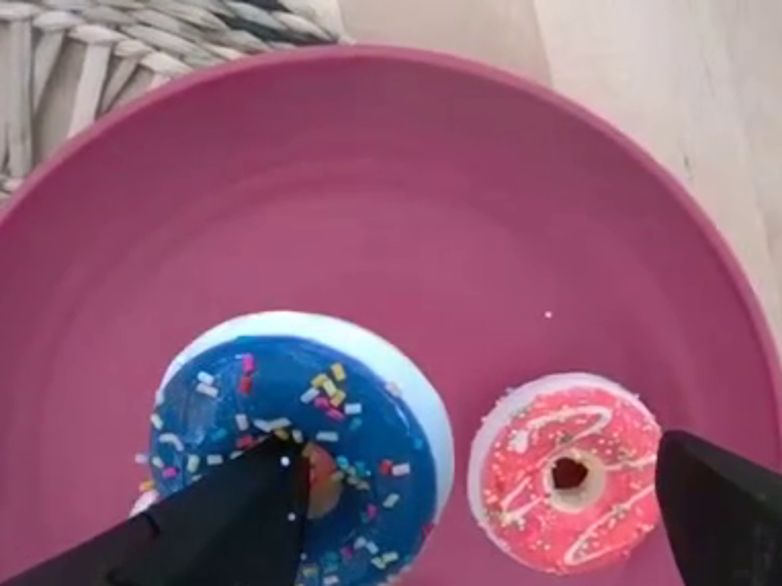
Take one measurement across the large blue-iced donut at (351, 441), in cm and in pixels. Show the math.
Physical size: about 4.6 cm
Edge pixels: (184, 348), (427, 533)
Apparent size = sqrt((427 - 184)^2 + (533 - 348)^2) = 305 px
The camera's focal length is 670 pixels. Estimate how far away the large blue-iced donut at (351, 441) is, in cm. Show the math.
Depth = focal length * physical size / apparent size = 670 * 4.6 / 305 = 10.1 cm
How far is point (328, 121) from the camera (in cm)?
14.6
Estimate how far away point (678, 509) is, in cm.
10.0
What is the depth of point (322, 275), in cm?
16.0
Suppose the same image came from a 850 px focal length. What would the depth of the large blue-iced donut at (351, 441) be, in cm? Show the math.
Depth = focal length * physical size / apparent size = 850 * 4.6 / 305 = 12.8 cm
